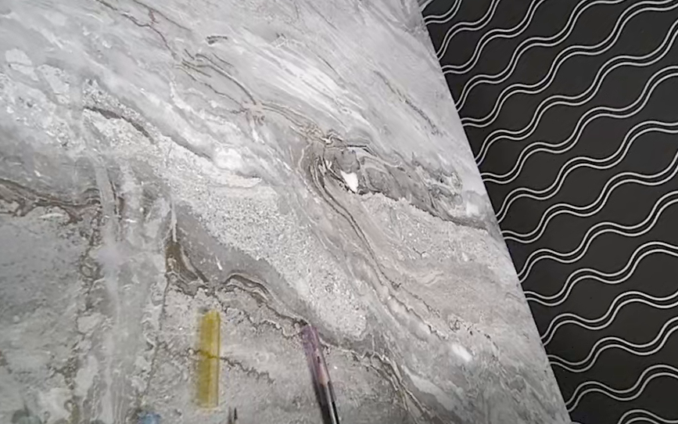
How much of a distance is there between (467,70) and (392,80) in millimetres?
216

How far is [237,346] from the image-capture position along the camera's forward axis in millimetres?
280

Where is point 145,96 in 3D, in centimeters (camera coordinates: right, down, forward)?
(-11.0, -6.0, 30.5)

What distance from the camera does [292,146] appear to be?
39.2cm

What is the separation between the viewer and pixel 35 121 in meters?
0.248

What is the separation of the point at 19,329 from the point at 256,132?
201 mm

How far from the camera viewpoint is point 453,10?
0.770 m

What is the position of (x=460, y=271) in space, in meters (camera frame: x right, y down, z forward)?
(0.122, 0.057, 0.522)

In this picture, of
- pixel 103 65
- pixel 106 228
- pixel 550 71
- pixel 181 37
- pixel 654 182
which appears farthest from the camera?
pixel 550 71

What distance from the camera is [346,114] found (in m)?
0.471

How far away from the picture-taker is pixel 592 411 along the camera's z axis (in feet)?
1.975

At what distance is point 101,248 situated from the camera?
24.6 cm

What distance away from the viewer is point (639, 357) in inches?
22.68

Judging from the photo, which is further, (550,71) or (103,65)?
(550,71)

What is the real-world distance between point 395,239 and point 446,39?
422 millimetres

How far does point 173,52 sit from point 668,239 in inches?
20.83

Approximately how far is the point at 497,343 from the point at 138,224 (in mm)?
382

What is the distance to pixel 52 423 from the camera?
19.9 centimetres

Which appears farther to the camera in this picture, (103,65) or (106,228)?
(103,65)

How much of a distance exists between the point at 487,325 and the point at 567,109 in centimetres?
29.0

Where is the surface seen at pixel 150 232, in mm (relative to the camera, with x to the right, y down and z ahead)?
(-97, 11, 270)

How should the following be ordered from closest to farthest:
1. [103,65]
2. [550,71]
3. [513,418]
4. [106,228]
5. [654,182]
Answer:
[106,228]
[103,65]
[513,418]
[654,182]
[550,71]

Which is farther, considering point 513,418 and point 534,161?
point 534,161
